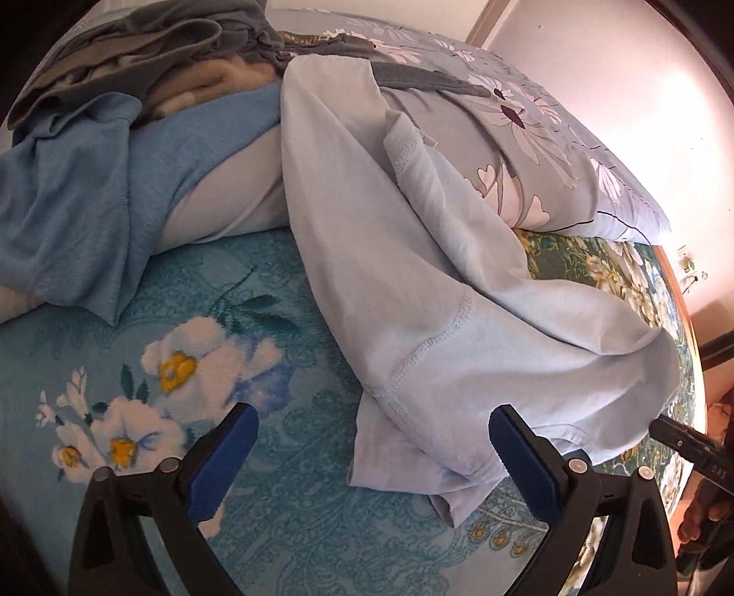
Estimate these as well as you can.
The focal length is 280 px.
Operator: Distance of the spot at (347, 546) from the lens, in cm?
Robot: Approximately 13.3 centimeters.
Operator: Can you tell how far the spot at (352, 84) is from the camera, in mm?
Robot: Approximately 187 millimeters.
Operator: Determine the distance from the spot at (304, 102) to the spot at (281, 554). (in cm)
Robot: Approximately 31.5 centimeters.
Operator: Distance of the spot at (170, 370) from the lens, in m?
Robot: Approximately 0.145 meters.
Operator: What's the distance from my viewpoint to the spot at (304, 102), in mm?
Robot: Approximately 165 millimeters.
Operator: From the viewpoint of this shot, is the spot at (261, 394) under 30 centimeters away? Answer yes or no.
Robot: Yes.
